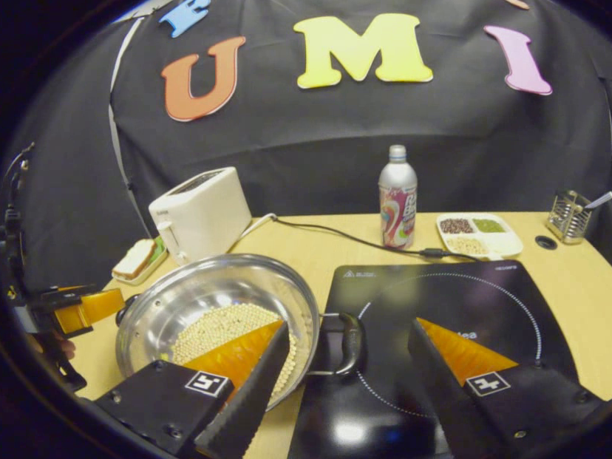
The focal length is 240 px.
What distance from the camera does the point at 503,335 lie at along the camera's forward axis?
15.8 centimetres

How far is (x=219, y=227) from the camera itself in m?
0.464

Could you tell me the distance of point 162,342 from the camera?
0.265 meters

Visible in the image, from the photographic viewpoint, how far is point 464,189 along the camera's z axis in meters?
0.554

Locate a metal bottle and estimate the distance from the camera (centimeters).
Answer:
[398,198], 36.1 centimeters

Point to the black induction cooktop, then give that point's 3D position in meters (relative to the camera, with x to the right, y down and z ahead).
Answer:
(501, 295), at (0.232, 0.092, 0.204)

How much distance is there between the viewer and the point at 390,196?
14.50 inches

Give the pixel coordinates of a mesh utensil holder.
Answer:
(568, 216)

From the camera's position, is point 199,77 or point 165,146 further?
point 165,146

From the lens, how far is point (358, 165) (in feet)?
2.004

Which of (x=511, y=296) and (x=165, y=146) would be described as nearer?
(x=511, y=296)

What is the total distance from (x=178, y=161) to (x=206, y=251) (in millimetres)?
482

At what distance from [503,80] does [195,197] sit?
815 mm

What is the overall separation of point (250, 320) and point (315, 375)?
144 mm

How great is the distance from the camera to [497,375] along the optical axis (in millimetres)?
52

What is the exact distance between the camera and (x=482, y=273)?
24.6 cm

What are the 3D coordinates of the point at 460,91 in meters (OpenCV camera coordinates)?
(0.377, -0.419, 0.418)

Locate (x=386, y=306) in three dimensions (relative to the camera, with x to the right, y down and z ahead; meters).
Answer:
(0.090, 0.100, 0.247)

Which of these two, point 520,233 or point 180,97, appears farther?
point 180,97

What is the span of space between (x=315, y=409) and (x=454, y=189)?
658 mm
